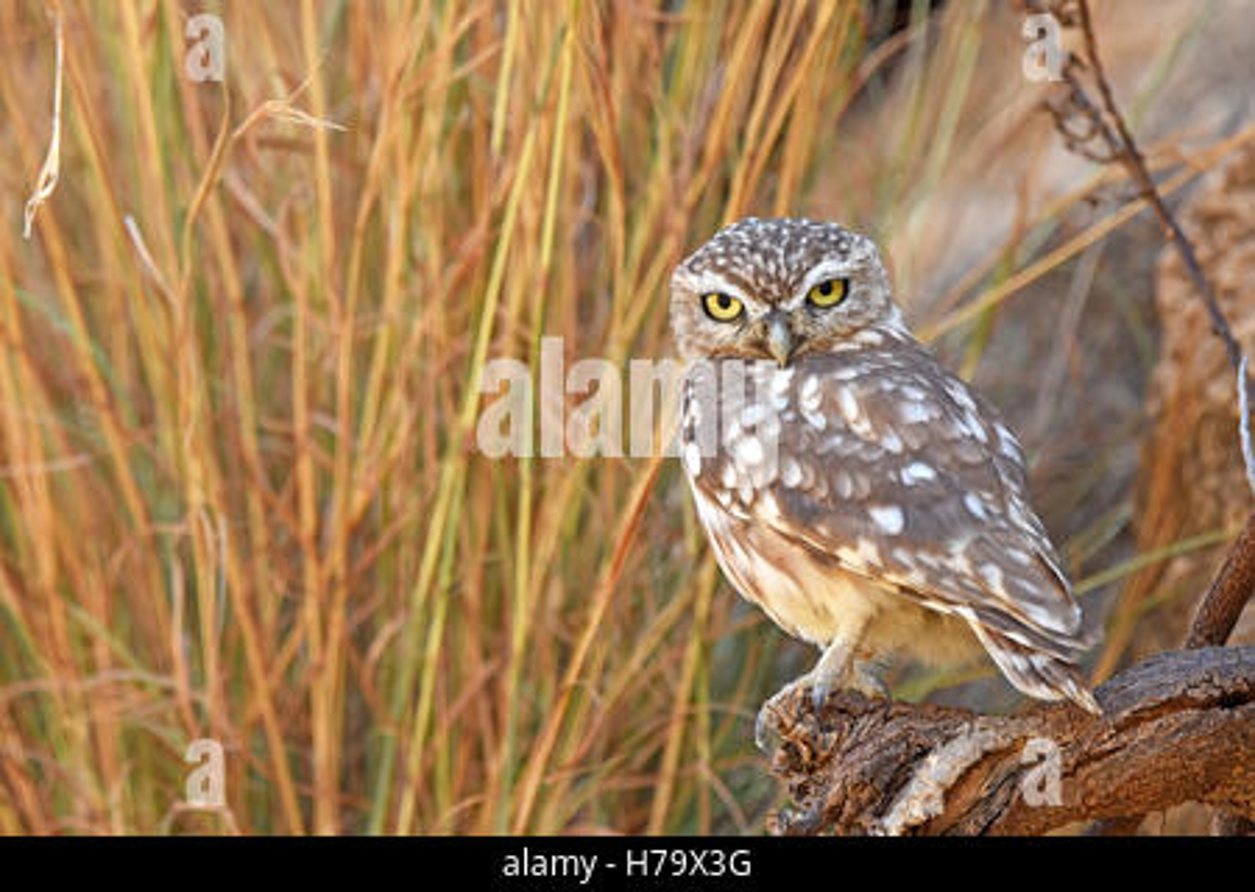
The maximum extent of the owl at (860,469) is roughly 0.20 meters.
The owl at (860,469) has a depth from the camera of 0.84 meters.
The owl at (860,469) is roughly 0.10 meters across.
